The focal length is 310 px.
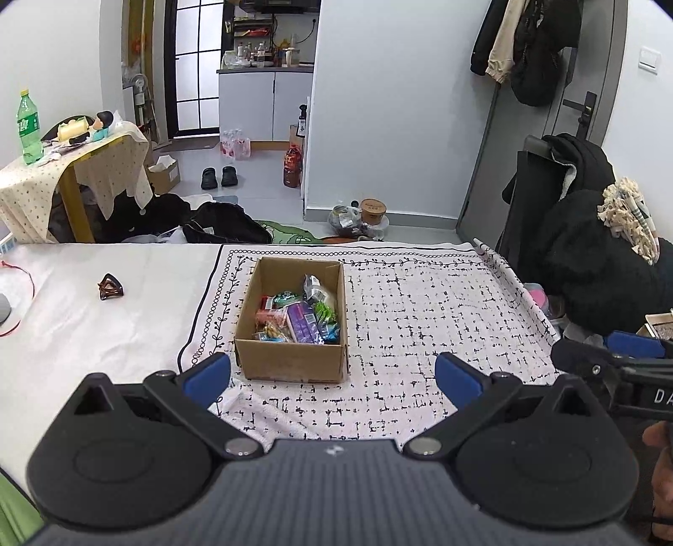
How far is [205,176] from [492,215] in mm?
1753

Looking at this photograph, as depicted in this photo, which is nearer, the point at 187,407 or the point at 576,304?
the point at 187,407

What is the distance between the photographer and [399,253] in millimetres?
733

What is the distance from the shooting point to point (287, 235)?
1564mm

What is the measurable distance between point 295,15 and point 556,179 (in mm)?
2772

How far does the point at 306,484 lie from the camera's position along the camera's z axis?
0.160 ft

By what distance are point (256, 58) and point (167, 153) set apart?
3.932ft

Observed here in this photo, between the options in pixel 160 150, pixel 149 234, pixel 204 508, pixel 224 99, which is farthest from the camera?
pixel 160 150

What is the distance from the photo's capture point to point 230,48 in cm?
220.3

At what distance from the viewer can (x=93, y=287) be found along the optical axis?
565mm

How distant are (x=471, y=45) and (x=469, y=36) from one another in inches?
2.09

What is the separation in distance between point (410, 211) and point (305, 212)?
1.963ft

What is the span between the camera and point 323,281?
572 millimetres

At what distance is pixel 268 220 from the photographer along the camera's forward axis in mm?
1669

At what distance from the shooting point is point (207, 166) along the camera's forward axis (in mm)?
2219

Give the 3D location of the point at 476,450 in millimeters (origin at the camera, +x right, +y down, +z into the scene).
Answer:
(31, 36, 55)

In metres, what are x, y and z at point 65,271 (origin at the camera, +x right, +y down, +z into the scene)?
(-0.688, -0.024, 0.583)

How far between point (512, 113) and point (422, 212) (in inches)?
30.77

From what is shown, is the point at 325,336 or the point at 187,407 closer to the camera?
the point at 187,407

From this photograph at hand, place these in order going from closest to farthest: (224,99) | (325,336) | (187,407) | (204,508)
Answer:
(204,508) → (187,407) → (325,336) → (224,99)

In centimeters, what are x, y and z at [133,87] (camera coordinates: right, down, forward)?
(-183.9, -177.9, 201.6)

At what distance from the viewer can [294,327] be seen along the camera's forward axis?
0.49 metres

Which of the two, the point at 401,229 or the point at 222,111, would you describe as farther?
the point at 222,111
